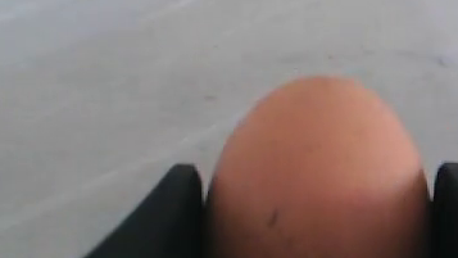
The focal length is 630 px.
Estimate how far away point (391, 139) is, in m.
0.112
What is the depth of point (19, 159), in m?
0.184
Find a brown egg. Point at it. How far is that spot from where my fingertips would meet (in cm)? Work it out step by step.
Where the fingertips would meet: at (318, 210), depth: about 12.0 cm
Brown egg: at (318, 202), depth: about 10.2 cm
Ahead = object depth - fingertip depth = 10.2 - 12.0 = -1.8 cm
Right of the fingertips: about 0.0 cm
Down from the fingertips: about -0.6 cm
Total distance = sqrt(ahead^2 + right^2 + down^2) = sqrt((-1.8)^2 + 0.0^2 + (-0.6)^2) = 1.9 cm
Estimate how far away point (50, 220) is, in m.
0.185
